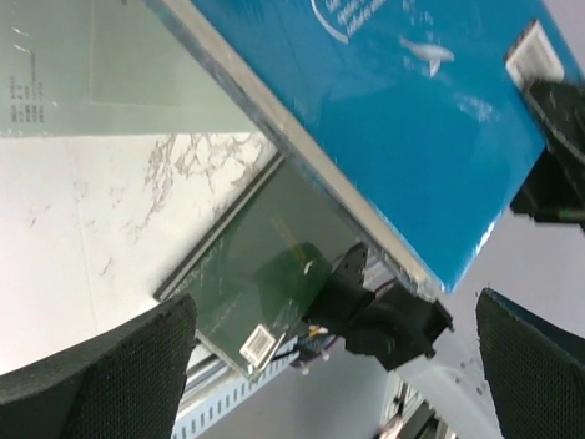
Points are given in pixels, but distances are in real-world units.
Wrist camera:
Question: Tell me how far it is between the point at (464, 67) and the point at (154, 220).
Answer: I get 24.2 centimeters.

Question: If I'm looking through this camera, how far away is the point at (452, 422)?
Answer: Roughly 45.9 centimeters from the viewpoint.

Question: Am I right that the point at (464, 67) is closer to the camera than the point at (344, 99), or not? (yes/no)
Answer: No.

